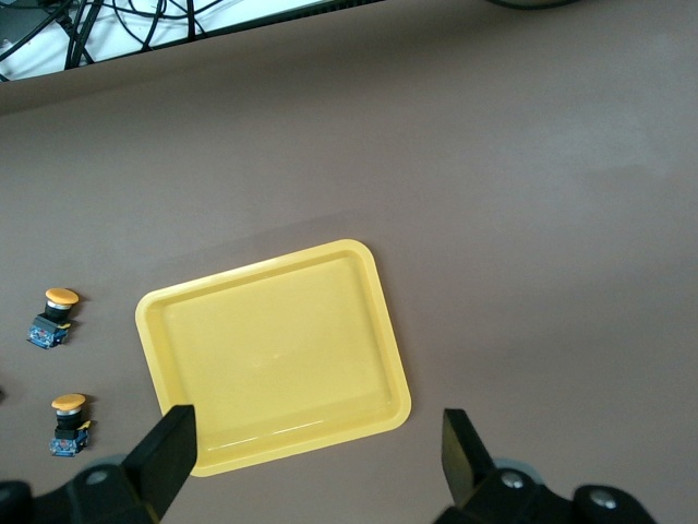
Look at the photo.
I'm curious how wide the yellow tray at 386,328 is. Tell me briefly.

13.1in, roughly.

